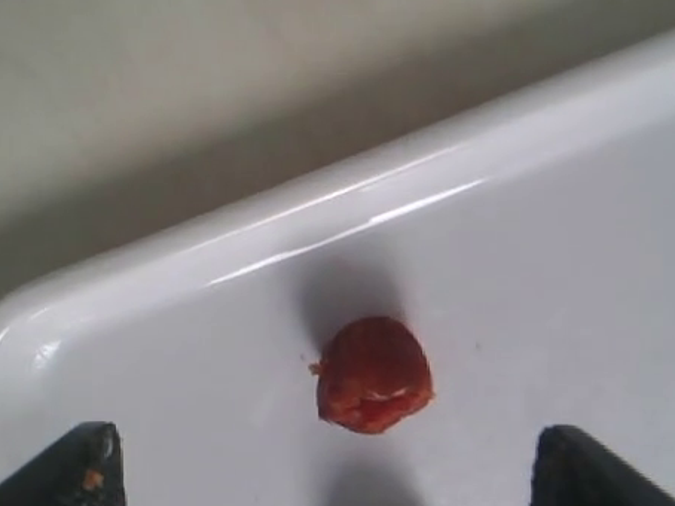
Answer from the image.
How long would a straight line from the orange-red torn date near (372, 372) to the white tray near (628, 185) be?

About 7.4 centimeters.

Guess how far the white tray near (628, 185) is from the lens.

17.1 centimeters, roughly.

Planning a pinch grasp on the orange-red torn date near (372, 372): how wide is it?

2.7 centimeters, roughly.

